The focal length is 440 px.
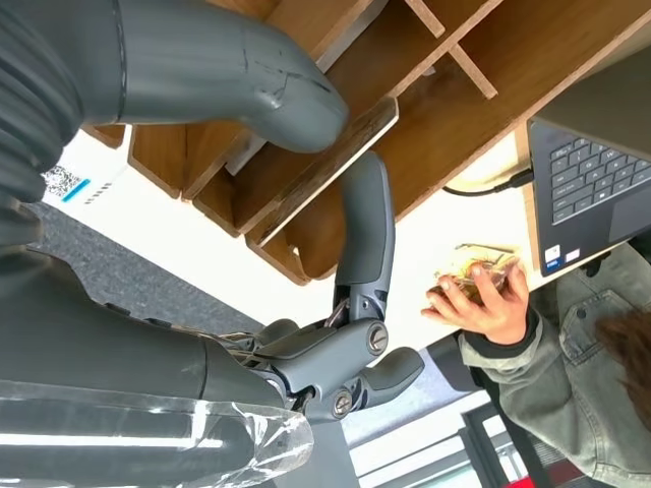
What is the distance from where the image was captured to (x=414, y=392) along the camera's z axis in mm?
3418

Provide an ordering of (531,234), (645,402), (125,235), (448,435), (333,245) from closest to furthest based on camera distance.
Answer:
1. (333,245)
2. (125,235)
3. (531,234)
4. (645,402)
5. (448,435)

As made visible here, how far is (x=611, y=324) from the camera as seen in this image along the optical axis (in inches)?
25.05

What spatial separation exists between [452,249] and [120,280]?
56.08 inches

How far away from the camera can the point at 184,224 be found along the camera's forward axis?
0.345m

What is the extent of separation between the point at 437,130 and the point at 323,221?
0.066 metres

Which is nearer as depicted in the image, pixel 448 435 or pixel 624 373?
pixel 624 373

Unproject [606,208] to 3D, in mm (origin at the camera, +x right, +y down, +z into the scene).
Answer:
(294, -37, 443)

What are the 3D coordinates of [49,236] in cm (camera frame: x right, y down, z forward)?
(-84.1, -2.3, 136.1)

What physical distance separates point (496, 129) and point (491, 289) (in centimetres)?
37.4

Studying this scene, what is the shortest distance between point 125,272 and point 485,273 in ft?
4.558

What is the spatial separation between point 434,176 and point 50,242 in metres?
1.504

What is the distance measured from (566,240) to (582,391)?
307mm

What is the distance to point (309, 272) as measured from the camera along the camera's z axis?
203 millimetres

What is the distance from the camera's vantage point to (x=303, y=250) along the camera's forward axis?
0.687ft

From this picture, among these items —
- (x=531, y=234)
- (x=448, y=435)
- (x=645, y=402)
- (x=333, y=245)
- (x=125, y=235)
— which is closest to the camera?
(x=333, y=245)

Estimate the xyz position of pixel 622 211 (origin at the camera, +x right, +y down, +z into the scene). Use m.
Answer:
(0.320, -0.035, 0.456)

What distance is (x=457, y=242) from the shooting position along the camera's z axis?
0.449 m

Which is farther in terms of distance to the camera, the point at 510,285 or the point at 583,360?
the point at 583,360

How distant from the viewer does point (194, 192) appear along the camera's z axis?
0.561ft

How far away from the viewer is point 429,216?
0.408 metres

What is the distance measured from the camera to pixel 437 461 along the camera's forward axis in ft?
13.700

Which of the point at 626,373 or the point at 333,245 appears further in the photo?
the point at 626,373
